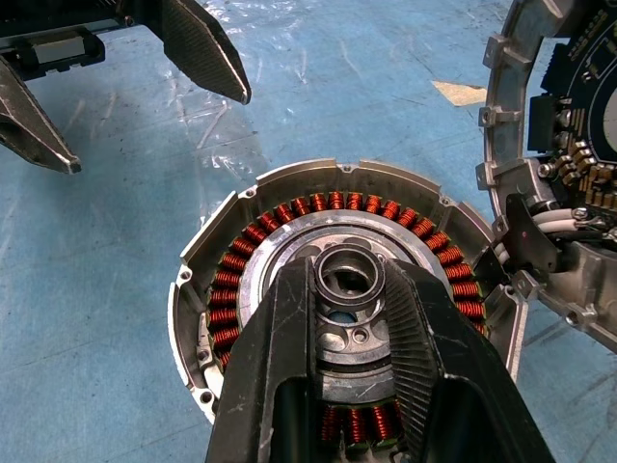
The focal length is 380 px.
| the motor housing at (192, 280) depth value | 10 centimeters |
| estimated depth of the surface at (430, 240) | 12 centimeters |
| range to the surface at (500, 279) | 10 centimeters |
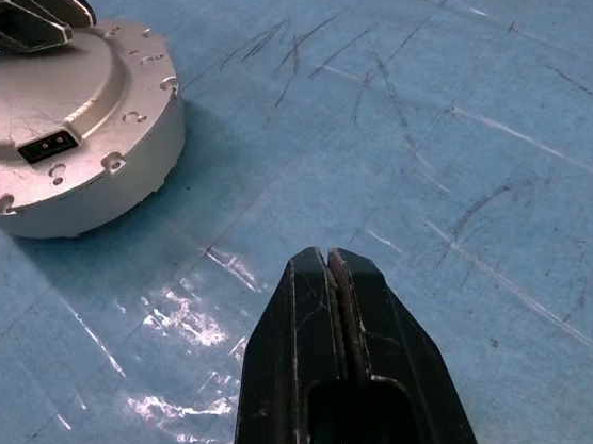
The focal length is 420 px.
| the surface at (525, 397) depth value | 12 centimeters |
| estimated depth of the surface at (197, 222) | 16 centimeters |
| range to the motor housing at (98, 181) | 13 centimeters |
